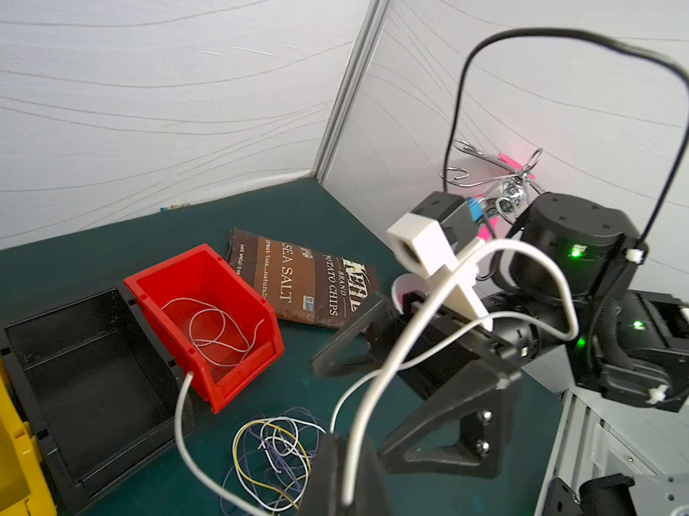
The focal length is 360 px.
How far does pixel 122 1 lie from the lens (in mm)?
422

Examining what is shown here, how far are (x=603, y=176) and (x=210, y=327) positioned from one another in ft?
2.13

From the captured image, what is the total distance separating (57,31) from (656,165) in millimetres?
809

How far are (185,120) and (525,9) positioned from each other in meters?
0.58

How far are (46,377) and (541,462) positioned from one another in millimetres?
686

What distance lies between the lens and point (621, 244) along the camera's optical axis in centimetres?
21.8

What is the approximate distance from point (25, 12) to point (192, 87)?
0.690 feet

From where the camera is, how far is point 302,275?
612 mm

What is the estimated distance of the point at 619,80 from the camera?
526 millimetres

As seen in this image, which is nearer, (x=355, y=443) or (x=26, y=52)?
(x=355, y=443)

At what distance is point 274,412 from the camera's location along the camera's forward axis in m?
0.46

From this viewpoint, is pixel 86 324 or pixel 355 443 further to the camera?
pixel 86 324

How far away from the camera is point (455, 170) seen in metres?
0.72

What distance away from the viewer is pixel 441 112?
70.9 centimetres

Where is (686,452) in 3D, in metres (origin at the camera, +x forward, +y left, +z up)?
(0.620, -0.596, -0.318)

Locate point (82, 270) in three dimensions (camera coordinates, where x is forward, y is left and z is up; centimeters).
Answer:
(50.2, 36.7, -1.6)

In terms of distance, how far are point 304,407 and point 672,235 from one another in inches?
23.71

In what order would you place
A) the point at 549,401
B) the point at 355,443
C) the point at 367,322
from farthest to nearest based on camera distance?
the point at 549,401
the point at 367,322
the point at 355,443

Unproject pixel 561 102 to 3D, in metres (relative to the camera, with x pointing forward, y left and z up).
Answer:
(0.580, -0.357, 0.240)

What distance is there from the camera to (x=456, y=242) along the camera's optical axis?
0.634ft

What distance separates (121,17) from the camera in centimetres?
43.1

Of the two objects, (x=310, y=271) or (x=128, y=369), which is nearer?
(x=128, y=369)

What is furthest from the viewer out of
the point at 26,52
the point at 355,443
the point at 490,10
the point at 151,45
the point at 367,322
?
the point at 490,10
